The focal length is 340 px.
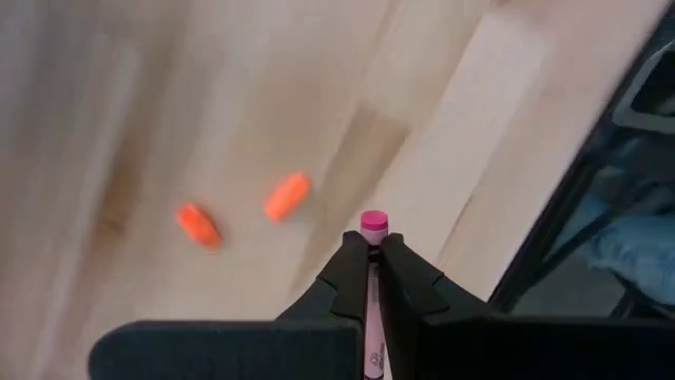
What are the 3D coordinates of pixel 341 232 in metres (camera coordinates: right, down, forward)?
(0.001, 0.022, 0.186)

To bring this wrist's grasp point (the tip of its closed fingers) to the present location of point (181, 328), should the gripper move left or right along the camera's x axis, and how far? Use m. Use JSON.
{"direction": "left", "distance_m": 0.026}

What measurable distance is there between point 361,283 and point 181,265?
134mm

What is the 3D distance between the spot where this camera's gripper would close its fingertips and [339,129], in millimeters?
79

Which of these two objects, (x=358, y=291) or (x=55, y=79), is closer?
(x=358, y=291)

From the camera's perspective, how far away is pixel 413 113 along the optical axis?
0.175m

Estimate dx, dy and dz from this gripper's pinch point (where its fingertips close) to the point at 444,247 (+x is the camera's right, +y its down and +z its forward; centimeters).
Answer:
(5.2, 1.3, 9.3)

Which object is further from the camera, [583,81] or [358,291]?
[583,81]

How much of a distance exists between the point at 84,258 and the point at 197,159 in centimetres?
7.3

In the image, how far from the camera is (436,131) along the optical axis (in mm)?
180

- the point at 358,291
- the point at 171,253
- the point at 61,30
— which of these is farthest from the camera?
the point at 171,253

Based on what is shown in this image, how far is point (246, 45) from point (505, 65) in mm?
131

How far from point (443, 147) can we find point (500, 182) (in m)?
0.044

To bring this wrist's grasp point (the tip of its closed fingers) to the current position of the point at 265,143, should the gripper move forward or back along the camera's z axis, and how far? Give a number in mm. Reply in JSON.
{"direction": "forward", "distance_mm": 55}

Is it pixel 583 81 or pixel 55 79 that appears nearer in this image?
pixel 55 79

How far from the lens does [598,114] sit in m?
0.196

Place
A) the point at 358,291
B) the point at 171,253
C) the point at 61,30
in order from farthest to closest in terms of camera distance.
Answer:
1. the point at 171,253
2. the point at 61,30
3. the point at 358,291

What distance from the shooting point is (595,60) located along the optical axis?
18.7 centimetres

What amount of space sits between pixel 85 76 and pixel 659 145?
10.76 inches

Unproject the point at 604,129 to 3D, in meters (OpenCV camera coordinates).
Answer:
(0.151, -0.036, 0.192)

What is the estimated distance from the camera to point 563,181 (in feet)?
0.673

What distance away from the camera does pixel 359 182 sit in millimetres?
180

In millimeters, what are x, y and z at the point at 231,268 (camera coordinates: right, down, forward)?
(-57, 40, 180)

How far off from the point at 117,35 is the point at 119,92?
0.023 meters

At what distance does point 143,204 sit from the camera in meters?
0.161

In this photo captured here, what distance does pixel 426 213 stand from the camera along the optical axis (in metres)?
0.194

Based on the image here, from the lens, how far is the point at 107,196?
157 millimetres
